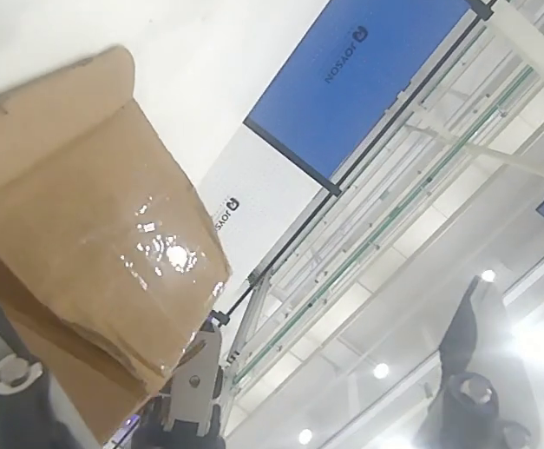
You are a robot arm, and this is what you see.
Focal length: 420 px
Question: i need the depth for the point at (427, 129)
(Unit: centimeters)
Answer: 420.3cm

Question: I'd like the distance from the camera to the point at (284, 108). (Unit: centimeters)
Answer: 304.1cm

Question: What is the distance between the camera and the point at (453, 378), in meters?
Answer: 0.086m

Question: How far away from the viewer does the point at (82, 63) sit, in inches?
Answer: 4.9in

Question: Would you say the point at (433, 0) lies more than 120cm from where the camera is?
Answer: yes

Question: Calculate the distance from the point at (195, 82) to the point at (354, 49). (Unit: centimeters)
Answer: 289.9cm

